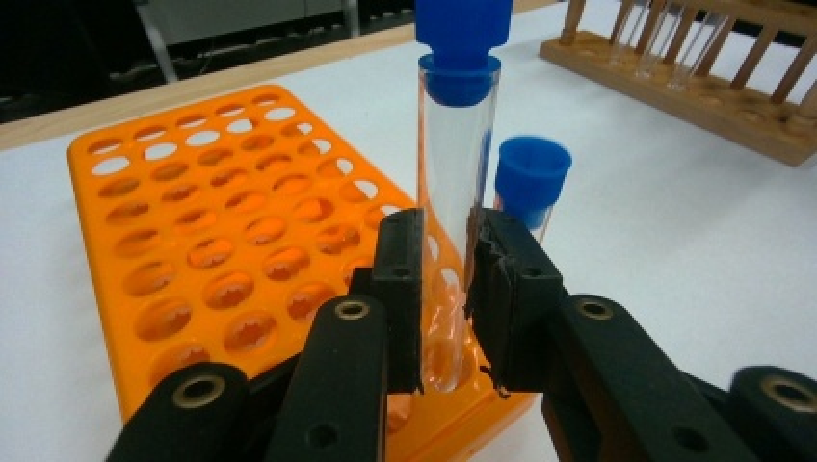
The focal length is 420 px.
Operator: Would a 0.03 m slot accommodate the blue cap at [534, 158] widthwise?
Robot: Yes.
Operator: Compare the depth of the blue cap at [534, 158] and the wooden rack; which is closer to the camera?
Robot: blue cap
Operator: The wooden rack at [764, 122] from the blue cap at [534, 158], distance? (in m) A rough figure will do. Just the number.
Robot: 0.32
